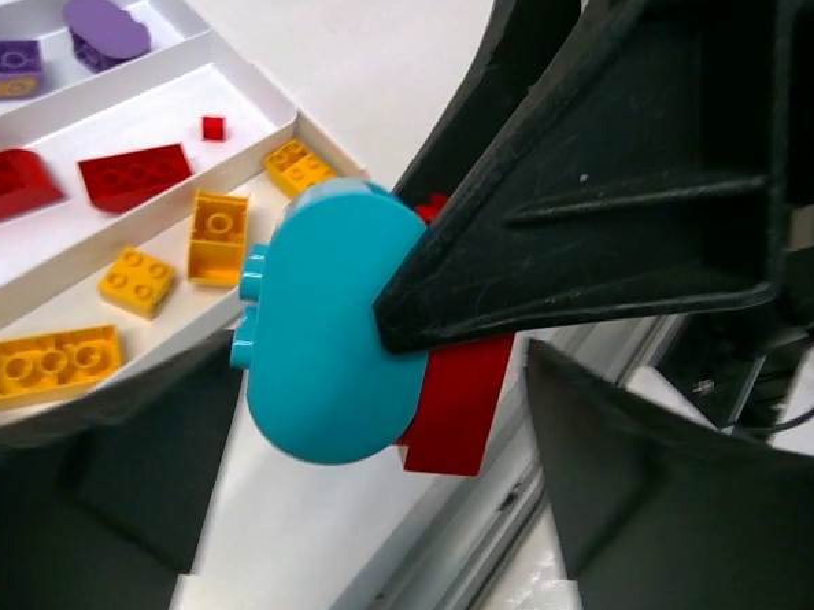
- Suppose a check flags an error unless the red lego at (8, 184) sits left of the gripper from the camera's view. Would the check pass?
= yes
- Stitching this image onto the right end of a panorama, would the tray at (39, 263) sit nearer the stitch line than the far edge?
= yes
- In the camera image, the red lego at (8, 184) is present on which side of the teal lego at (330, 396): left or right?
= left
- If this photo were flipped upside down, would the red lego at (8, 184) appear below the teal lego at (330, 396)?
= yes
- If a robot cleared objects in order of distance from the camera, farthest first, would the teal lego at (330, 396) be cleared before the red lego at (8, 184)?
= no
